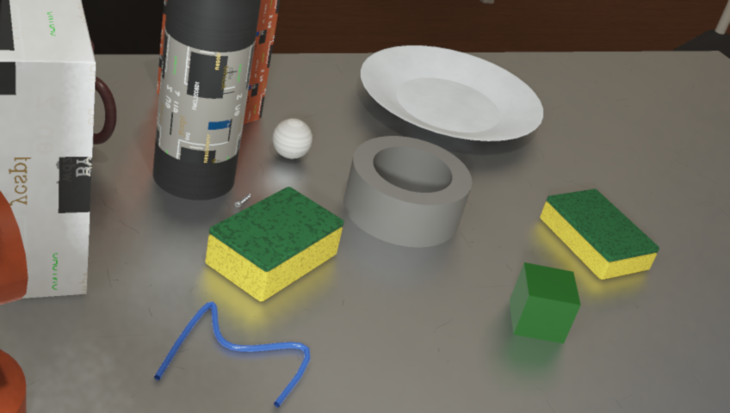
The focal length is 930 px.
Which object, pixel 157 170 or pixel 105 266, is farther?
pixel 157 170

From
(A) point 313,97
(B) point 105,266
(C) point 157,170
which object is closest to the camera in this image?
(B) point 105,266

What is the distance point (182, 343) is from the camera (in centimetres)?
69.8

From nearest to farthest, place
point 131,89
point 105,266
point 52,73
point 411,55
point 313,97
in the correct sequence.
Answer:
point 52,73, point 105,266, point 131,89, point 313,97, point 411,55

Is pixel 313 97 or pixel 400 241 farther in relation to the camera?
pixel 313 97

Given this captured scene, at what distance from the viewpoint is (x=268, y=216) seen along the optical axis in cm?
78.3

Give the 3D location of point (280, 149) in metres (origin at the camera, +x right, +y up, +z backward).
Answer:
(-0.083, 0.056, -0.914)

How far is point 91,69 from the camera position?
0.607 meters

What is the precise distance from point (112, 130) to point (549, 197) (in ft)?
1.376

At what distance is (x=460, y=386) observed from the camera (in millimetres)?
720

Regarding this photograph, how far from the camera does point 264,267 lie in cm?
73.0

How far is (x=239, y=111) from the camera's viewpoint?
0.816 meters

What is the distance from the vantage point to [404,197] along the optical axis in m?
0.829

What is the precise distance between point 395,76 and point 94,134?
1.299 ft

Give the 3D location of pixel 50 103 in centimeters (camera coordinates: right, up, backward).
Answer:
(-20.6, 6.7, -61.3)

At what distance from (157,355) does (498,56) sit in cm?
71.2

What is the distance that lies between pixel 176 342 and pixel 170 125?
8.20 inches

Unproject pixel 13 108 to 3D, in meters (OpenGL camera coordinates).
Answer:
(-0.228, 0.063, -0.606)

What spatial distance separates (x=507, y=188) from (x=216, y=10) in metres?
0.376

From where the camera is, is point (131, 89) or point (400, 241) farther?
point (131, 89)

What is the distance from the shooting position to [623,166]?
41.65 inches

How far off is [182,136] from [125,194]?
0.258ft

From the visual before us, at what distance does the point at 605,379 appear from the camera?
2.491 feet
